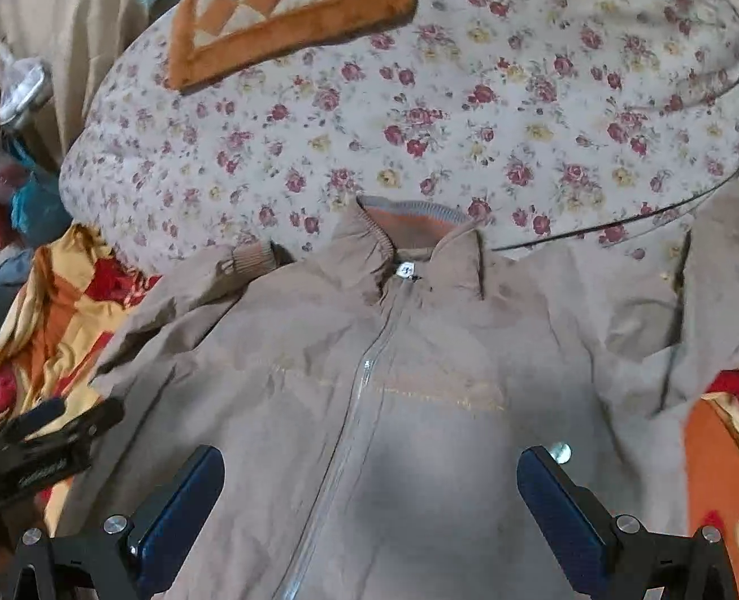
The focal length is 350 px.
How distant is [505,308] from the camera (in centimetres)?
28.9

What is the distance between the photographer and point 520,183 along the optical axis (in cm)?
32.3

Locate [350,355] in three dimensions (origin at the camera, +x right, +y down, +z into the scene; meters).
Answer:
(-0.015, 0.043, 0.265)

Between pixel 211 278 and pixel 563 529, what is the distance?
383 mm

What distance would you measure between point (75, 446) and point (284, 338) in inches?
7.68

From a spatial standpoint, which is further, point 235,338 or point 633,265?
point 235,338

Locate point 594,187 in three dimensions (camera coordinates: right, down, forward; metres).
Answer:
(0.231, -0.126, 0.295)

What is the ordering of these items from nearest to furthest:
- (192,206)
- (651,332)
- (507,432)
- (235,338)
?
(507,432) → (651,332) → (235,338) → (192,206)

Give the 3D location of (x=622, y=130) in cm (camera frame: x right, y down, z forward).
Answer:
(27.7, -20.2, 27.8)

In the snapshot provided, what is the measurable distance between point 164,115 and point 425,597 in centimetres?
69.6

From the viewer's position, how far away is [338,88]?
1.207ft

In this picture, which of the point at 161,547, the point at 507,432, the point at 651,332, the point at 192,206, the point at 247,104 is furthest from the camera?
the point at 192,206

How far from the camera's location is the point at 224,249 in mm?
385

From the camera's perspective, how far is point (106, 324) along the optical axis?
18.74 inches

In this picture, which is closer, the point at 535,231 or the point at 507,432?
the point at 507,432

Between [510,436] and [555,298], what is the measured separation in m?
0.118

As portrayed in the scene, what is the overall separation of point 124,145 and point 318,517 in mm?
730

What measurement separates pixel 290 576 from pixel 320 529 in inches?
1.30

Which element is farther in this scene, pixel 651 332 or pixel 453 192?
pixel 453 192

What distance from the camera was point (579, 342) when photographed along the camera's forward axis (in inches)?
8.57

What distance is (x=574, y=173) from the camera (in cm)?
30.2

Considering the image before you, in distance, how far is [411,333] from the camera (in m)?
0.281

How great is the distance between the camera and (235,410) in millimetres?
230
